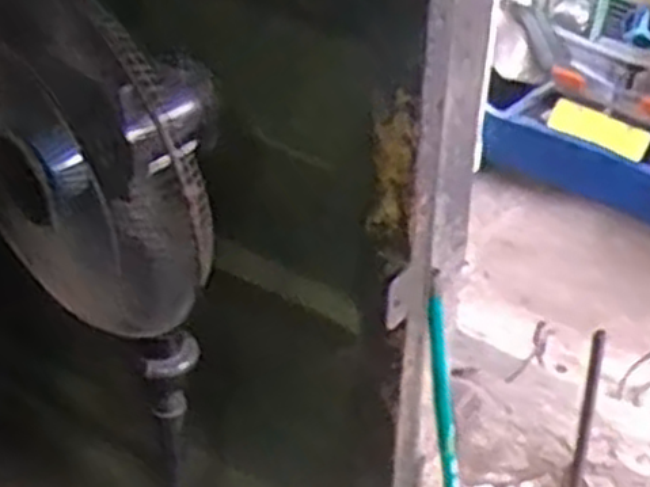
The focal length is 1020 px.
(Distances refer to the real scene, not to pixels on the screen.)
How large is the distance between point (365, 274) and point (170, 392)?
0.35m

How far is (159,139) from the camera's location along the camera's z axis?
43.50 inches

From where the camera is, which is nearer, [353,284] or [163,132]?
[163,132]

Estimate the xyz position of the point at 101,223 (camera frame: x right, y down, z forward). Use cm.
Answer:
(-24.5, -2.2, 113.7)

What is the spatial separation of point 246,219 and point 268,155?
12.3 centimetres

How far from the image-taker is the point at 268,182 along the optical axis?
1558 mm

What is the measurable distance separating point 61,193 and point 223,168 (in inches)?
17.65

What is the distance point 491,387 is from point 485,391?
0.05 meters

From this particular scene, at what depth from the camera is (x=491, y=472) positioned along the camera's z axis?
7.795 feet

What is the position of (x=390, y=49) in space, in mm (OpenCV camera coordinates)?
(91, -267, 1416)

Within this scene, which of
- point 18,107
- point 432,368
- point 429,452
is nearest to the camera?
point 18,107

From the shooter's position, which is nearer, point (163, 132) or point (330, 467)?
point (163, 132)

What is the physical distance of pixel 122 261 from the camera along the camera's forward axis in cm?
113.8

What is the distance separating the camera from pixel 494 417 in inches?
100.67

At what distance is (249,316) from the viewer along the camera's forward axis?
1.59 metres

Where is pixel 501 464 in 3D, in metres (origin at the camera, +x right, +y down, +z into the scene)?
(0.423, 0.530, 2.399)

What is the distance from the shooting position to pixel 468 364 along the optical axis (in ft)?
8.96

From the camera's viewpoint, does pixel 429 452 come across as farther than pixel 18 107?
Yes

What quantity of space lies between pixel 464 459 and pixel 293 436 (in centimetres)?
82.5

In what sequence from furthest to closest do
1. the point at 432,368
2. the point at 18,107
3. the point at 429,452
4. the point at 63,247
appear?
1. the point at 429,452
2. the point at 432,368
3. the point at 63,247
4. the point at 18,107

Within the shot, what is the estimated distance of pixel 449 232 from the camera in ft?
4.41

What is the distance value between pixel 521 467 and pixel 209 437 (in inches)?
37.12

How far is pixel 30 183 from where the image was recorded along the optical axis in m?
1.12
